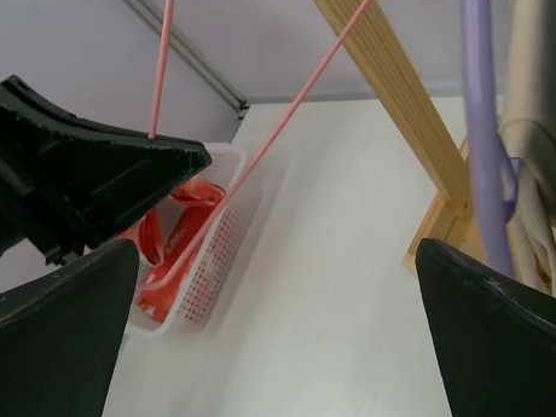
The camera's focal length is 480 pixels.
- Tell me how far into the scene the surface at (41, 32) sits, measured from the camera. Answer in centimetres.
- Roughly 79.2 cm from the viewpoint.
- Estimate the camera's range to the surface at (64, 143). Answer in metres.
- About 0.251 m.
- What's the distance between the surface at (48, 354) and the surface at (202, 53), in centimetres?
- 98.3 cm
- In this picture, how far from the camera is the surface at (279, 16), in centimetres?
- It's 78.7 cm away.
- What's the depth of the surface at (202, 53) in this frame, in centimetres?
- 100.2 cm, roughly.
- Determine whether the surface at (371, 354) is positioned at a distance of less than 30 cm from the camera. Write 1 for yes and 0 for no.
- 0
